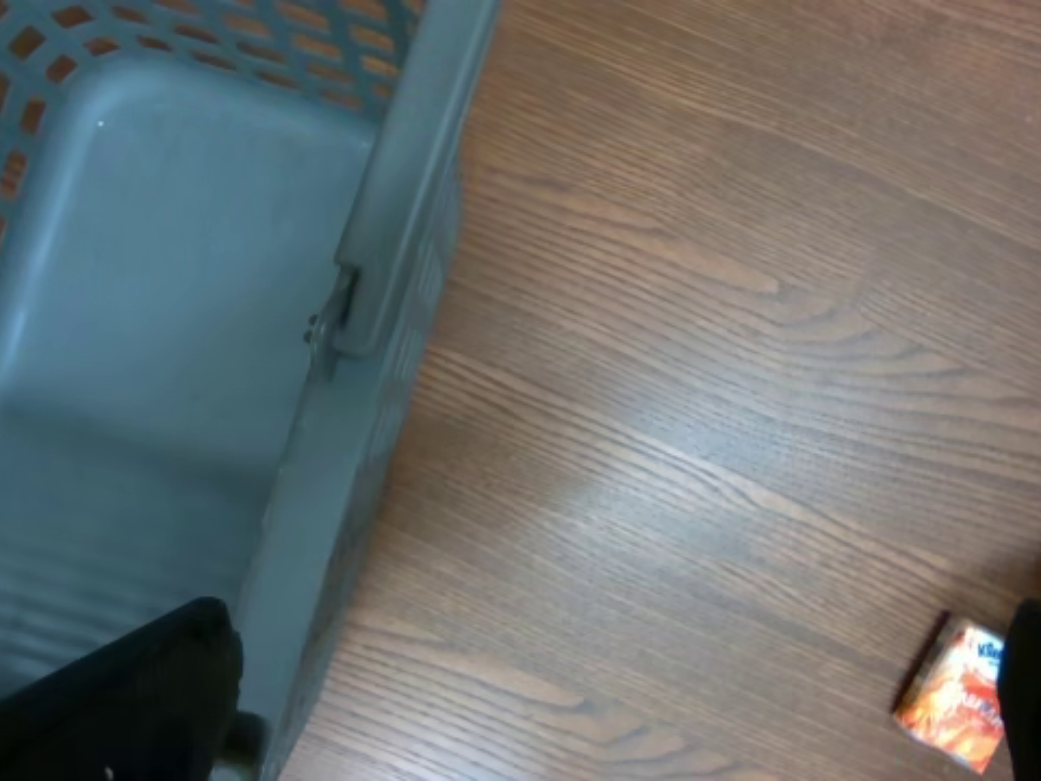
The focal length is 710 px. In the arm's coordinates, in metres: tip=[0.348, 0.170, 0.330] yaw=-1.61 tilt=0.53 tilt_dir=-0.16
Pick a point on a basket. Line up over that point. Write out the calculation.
Basket: pixel (165, 150)
Spot straight below the gripper: (544, 483)
Error right in the picture ≈ -0.224 m
Error up in the picture ≈ 0.191 m
Picture right, in the arm's axes = (cos(yaw), sin(yaw)) = (cos(-1.61), sin(-1.61)) = (-0.039, -0.999)
Picture up, in the arm's axes = (-sin(yaw), cos(yaw)) = (0.999, -0.039)
Move = error right * picture right + error up * picture up = -0.224 * (-0.039, -0.999) + 0.191 * (0.999, -0.039) = (0.200, 0.216) m
Goal = tip + move = (0.348, 0.170) + (0.200, 0.216) = (0.548, 0.386) m
Distance to move = sqrt(0.200^2 + 0.216^2) = 0.294 m
Lined up already (within 0.02 m)? 0.294 >= 0.02, so no
